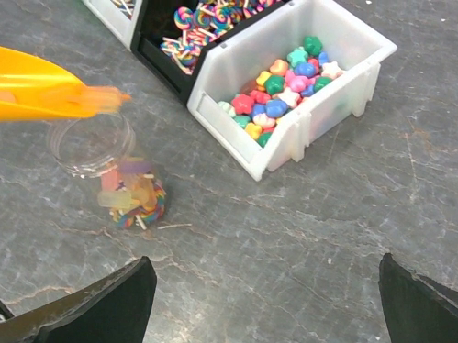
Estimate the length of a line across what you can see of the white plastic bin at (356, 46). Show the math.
True size ≈ 18.9 cm
Edge pixels: (214, 136), (365, 23)
Size in the image = √((365 - 214)² + (136 - 23)²) = 189 px
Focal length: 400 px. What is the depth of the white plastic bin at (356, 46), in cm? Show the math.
Depth = focal length × true size / size in the image = 400 × 18.9 / 189 = 40.0 cm
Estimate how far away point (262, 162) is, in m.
0.374
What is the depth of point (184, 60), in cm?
45.7
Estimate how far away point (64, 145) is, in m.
0.304
